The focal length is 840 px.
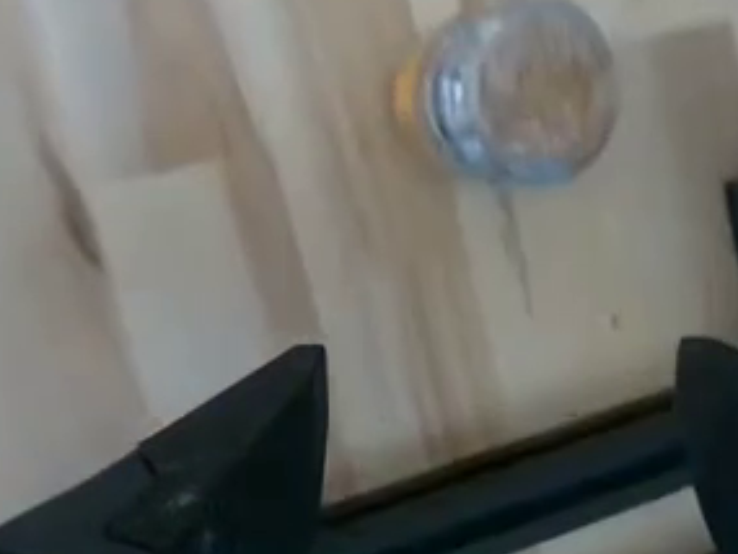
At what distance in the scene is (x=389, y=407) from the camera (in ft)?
0.754

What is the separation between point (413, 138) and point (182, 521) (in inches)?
6.57

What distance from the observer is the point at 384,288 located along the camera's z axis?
0.735ft

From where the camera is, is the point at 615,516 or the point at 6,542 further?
the point at 615,516

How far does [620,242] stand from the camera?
0.235 metres

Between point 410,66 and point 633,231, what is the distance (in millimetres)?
80

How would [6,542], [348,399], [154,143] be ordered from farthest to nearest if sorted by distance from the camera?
[348,399]
[154,143]
[6,542]

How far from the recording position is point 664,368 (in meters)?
0.243

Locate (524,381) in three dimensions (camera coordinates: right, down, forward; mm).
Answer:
(44, 29, 236)

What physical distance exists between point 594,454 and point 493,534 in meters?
0.035

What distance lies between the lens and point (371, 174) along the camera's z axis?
0.716 feet

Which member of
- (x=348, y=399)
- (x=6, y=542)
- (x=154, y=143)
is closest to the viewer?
(x=6, y=542)

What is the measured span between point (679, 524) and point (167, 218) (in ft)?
0.550

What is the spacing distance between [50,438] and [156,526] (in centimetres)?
16.6

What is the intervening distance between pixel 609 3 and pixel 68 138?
0.145 m

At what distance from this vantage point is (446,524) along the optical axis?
0.732 feet

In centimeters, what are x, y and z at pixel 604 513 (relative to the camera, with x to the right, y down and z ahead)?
(6.5, 6.5, 23.1)

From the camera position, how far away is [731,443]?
88 millimetres

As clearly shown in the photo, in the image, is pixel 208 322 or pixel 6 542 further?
pixel 208 322

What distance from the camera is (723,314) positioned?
0.244 m

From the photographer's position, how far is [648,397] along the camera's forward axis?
243 millimetres

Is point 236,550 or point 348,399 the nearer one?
point 236,550

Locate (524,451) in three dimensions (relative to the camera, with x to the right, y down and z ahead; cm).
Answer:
(4.4, 4.9, 23.8)
